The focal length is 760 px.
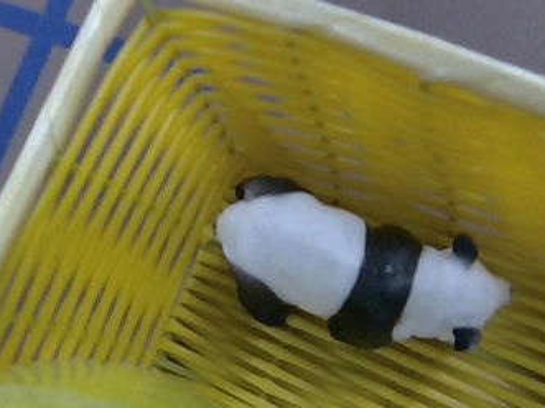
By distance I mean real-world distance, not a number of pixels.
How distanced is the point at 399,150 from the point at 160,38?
77 mm

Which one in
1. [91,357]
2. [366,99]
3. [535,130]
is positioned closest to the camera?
[535,130]

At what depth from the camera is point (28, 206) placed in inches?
8.15

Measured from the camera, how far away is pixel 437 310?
0.201m

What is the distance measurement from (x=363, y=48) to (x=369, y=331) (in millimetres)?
75

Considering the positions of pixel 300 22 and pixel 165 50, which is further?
pixel 165 50

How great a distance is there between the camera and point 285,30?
0.205 m

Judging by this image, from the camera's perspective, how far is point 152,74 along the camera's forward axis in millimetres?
227

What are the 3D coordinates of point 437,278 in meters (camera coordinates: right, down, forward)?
(0.043, 0.020, 0.201)

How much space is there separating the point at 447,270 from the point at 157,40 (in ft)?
0.348

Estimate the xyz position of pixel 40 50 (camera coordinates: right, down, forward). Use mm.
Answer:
(-89, -59, 289)

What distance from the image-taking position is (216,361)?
0.246 metres

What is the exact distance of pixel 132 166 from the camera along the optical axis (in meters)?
0.229

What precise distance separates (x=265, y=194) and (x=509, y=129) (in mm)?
68

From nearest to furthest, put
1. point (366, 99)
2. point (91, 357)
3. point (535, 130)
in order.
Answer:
point (535, 130), point (366, 99), point (91, 357)

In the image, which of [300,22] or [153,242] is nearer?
[300,22]

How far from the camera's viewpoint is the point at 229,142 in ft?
0.820

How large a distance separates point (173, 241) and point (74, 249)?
38 mm

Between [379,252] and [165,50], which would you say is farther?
[165,50]

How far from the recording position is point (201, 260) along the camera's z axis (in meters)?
0.254

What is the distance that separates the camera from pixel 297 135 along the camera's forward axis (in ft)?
0.781

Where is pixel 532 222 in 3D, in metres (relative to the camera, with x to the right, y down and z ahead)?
(0.072, 0.005, 0.218)

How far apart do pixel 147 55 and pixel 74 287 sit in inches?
2.85
